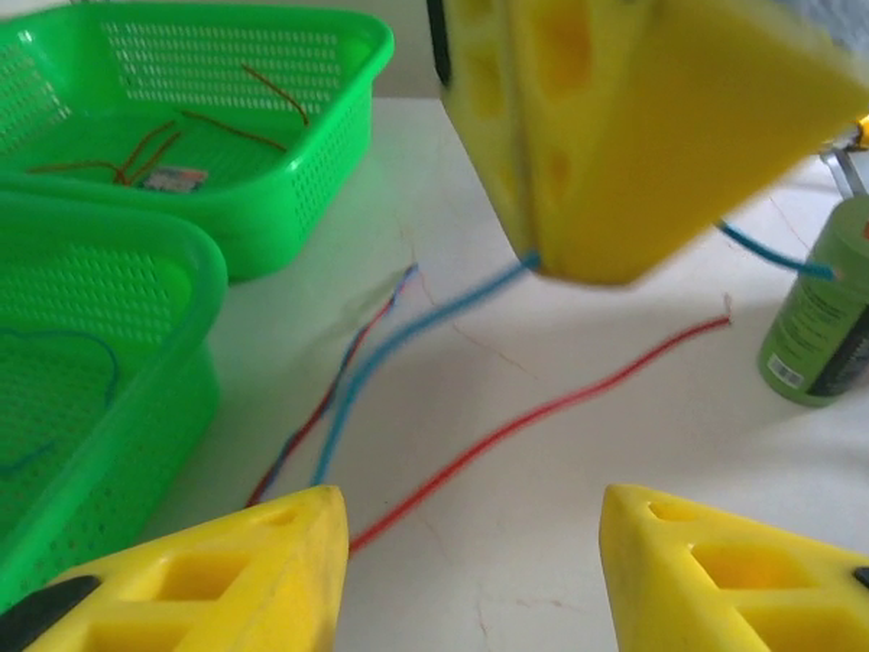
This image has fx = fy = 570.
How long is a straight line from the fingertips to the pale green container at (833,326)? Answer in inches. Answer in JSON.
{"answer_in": 9.7}

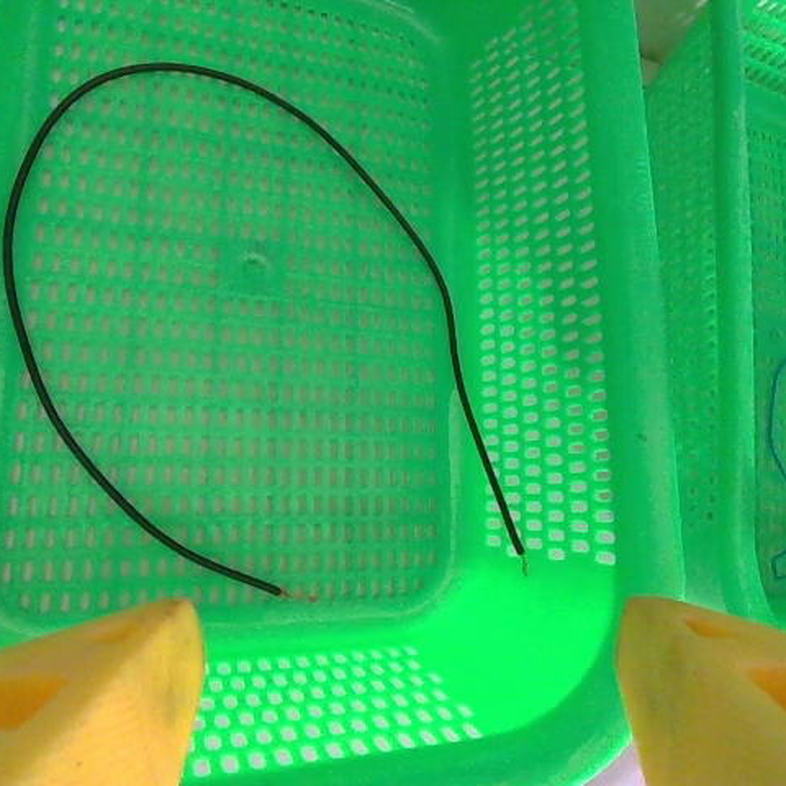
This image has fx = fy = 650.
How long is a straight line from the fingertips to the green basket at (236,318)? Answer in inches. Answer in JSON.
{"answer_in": 7.9}

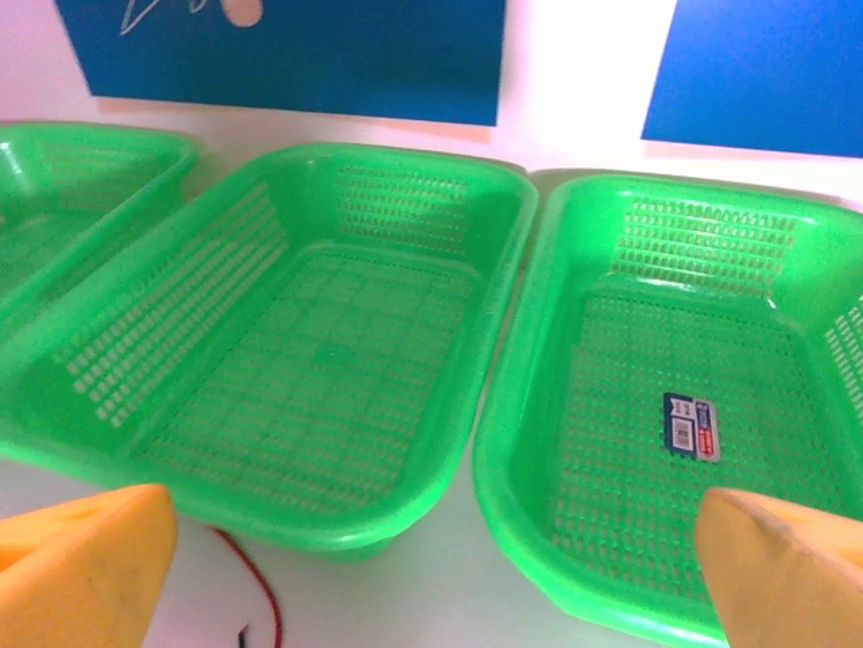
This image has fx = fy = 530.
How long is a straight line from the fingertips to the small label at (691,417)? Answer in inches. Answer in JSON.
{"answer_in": 13.1}

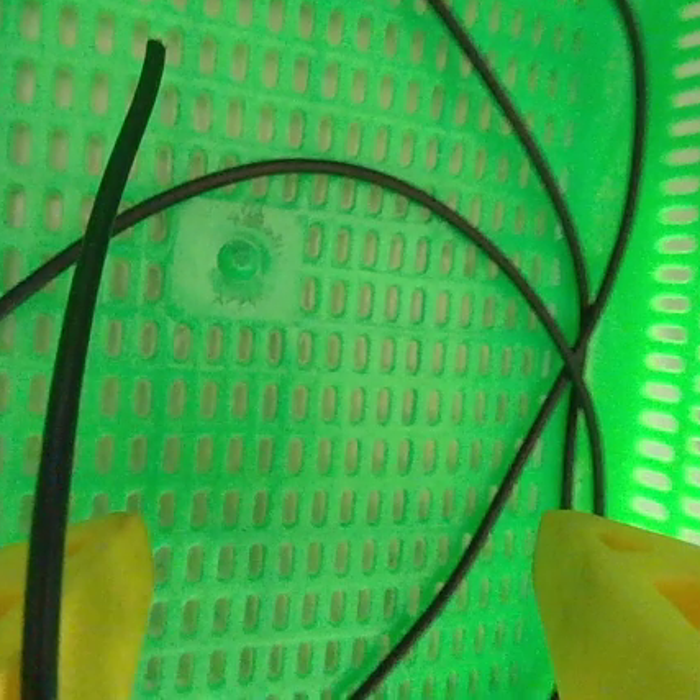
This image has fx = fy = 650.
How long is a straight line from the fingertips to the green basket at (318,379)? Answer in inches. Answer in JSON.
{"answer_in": 2.0}

